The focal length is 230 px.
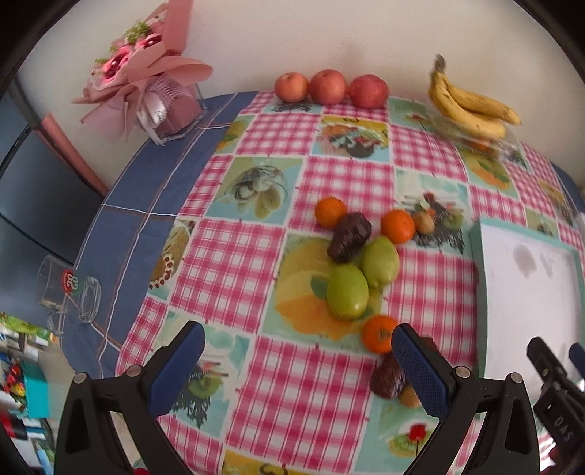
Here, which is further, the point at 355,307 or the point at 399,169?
the point at 399,169

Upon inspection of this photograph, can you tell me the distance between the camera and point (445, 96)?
0.745 ft

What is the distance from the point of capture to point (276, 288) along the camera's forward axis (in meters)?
0.234

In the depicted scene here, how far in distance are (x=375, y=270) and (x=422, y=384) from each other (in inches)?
5.34

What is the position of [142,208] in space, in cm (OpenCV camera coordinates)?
(-27.1, -8.7, 32.2)

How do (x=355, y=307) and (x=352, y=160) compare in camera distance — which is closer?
(x=355, y=307)

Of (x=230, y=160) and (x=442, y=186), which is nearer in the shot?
(x=442, y=186)

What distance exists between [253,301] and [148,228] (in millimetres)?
220

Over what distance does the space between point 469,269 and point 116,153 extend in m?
1.339

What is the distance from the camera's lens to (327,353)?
0.201 m

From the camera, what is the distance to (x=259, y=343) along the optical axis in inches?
8.38

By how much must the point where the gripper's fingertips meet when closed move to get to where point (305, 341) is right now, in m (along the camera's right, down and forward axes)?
(0.010, 0.048, 0.078)

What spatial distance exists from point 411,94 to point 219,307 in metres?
0.543

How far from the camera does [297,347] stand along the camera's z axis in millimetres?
206

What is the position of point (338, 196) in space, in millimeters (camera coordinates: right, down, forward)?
(53, -76, 270)

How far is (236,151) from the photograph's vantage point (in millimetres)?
334

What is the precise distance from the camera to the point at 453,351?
0.178 metres

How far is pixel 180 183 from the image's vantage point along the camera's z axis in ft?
1.074

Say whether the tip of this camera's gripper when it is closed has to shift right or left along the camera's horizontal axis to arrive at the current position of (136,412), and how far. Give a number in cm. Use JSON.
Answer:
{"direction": "left", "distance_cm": 4.7}

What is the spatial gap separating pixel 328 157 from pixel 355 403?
1.010 ft

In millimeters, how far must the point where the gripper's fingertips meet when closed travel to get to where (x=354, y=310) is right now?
78

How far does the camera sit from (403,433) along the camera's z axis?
150 millimetres

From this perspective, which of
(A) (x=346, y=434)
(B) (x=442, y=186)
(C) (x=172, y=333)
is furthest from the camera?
(B) (x=442, y=186)

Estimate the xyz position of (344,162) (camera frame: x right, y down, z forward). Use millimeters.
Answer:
(68, -134, 291)

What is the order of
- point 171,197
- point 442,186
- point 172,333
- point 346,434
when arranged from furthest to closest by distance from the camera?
point 171,197 > point 442,186 > point 172,333 > point 346,434

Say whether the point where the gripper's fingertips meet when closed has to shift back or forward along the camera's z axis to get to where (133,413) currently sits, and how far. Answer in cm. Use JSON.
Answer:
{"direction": "back", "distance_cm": 9.0}

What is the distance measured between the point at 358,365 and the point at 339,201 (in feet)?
0.561
